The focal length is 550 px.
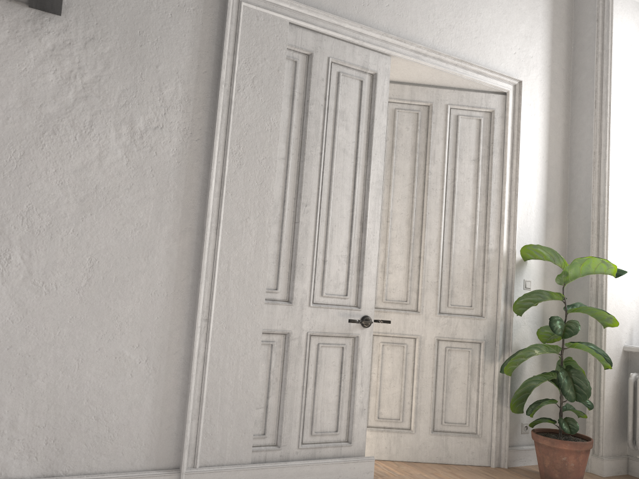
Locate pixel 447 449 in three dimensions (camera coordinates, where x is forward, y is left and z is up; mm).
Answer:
(3998, -926, -1482)

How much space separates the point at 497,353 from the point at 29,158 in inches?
130

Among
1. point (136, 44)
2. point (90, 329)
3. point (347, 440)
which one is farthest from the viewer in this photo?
point (347, 440)

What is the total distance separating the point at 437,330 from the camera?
13.4 feet

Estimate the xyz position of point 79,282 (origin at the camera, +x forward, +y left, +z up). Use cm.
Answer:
(282, 122, -20)

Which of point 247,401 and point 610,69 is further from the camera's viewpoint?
point 610,69

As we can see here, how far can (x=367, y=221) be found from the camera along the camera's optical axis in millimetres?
3657

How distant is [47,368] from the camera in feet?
8.96

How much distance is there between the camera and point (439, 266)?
162 inches

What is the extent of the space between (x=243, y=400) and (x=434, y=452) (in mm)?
1622

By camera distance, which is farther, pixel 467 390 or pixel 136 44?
pixel 467 390

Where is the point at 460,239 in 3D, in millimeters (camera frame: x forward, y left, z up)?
(4183, -1064, 38)

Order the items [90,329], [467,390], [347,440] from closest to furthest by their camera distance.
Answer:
[90,329], [347,440], [467,390]

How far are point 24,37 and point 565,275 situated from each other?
11.9 feet

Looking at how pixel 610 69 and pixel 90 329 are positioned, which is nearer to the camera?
pixel 90 329

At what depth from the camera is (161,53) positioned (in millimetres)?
3082

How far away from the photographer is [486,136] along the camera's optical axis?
4.28 m

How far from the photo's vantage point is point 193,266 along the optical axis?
122 inches

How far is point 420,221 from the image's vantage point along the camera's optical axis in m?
4.17

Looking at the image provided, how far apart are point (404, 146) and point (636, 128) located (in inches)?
74.7

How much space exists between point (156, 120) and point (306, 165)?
940 millimetres

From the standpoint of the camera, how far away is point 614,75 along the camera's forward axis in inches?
171

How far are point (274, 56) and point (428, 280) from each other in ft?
6.32
